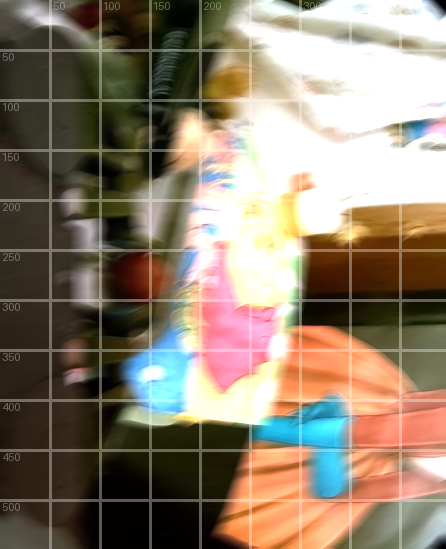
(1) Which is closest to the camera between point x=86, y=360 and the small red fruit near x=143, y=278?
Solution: point x=86, y=360
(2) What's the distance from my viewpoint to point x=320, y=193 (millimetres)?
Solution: 367 mm
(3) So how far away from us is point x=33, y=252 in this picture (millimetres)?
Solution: 41 mm
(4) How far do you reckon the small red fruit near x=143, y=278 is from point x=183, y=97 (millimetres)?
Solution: 99 mm
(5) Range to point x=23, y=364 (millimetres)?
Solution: 37 mm
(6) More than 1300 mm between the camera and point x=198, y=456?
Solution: no
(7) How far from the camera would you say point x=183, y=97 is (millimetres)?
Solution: 106 mm
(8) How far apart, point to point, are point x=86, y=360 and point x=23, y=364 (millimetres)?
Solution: 26 mm
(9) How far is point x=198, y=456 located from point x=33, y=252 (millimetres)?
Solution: 684 mm
